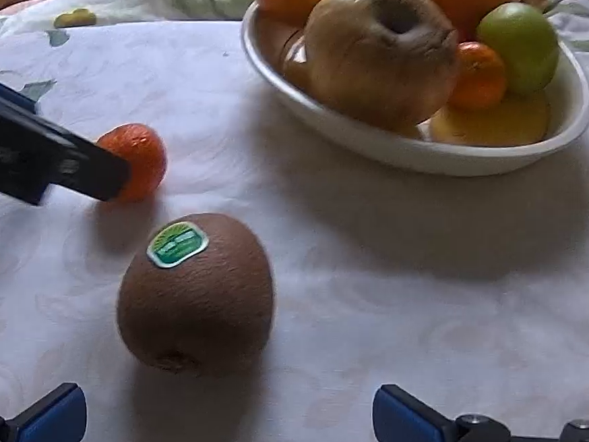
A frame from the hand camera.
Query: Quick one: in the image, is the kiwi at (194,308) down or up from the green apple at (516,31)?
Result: Down
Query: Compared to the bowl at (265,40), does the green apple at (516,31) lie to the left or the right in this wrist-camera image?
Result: Right
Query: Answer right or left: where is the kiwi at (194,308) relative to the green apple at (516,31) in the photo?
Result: Left
